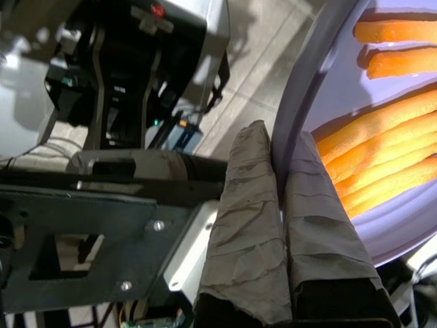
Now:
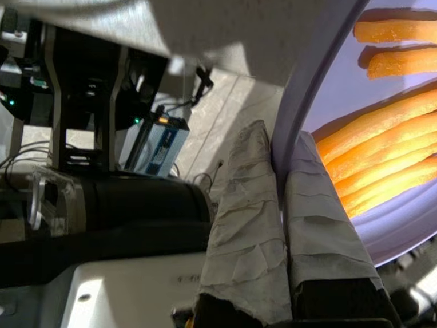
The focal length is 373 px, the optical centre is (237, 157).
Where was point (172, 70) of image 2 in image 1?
[196, 80]
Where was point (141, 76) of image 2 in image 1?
[164, 83]
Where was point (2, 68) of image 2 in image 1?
[51, 61]
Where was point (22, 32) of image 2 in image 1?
[77, 31]
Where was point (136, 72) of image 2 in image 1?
[158, 79]
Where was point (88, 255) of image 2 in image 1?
[209, 197]
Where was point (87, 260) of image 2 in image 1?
[210, 201]
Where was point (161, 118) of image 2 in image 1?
[181, 121]
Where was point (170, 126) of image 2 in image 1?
[188, 129]
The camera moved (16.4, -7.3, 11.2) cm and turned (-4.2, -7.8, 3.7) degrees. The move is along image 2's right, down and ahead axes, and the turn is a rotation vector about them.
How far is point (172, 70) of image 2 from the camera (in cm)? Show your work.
In image 1: (196, 80)
Lens distortion: small
Corrected for the turn = (196, 80) rotated by (4.2, 7.8, -3.7) degrees = (241, 53)
Parallax in x = 241 − 172 = 69 px
Pixels from centre = 241 − 237 = 4 px
Depth = (focal length × move right − pixels from centre × move ahead) ÷ parallax = (373 × 16.4 − 4 × 11.2) ÷ 69 = (6117.2 − 44.8) ÷ 69 = 6072.4 ÷ 69 = 88.0 cm
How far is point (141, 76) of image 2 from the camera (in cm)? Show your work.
In image 1: (164, 83)
Lens distortion: small
Corrected for the turn = (164, 83) rotated by (4.2, 7.8, -3.7) degrees = (209, 59)
Parallax in x = 209 − 141 = 68 px
Pixels from centre = 209 − 237 = -28 px
Depth = (focal length × move right − pixels from centre × move ahead) ÷ parallax = (373 × 16.4 − (-28) × 11.2) ÷ 68 = (6117.2 − (-313.6)) ÷ 68 = 6430.8 ÷ 68 = 94.6 cm
